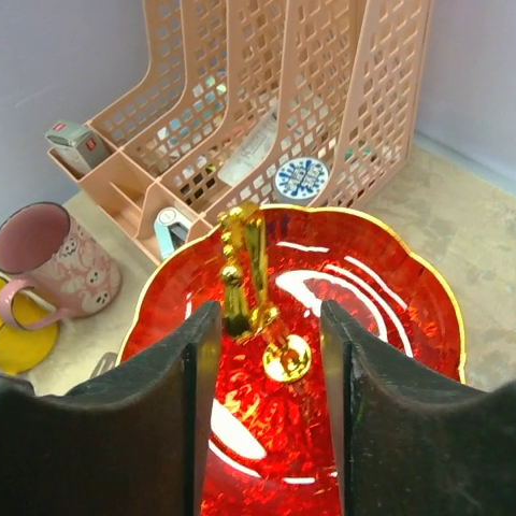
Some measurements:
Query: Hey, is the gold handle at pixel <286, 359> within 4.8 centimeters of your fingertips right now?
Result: no
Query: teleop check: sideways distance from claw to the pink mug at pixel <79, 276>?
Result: left by 20.4 centimeters
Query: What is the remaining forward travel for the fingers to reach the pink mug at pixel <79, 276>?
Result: about 18.6 centimeters
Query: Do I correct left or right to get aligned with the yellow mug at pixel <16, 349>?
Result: left
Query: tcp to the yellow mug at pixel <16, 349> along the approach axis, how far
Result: about 12.5 centimeters
